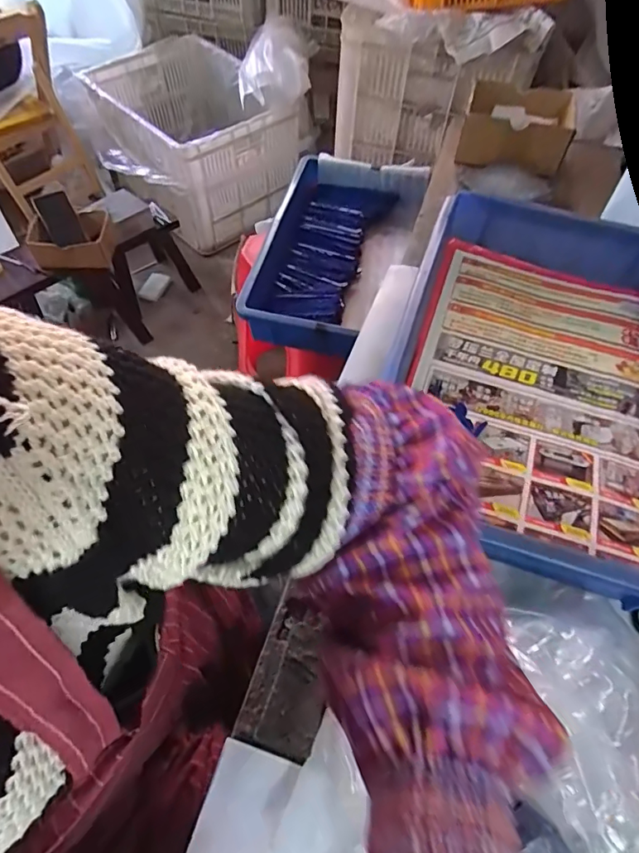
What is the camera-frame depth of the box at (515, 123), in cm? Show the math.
Edge pixels: (463, 121), (574, 136)
True size across the view: about 17.8 cm
Size in pixels = sqrt((574 - 463)^2 + (136 - 121)^2) = 112 px
Focal length: about 460 px
Depth = focal length * true size / size in pixels = 460 * 17.8 / 112 = 73.1 cm
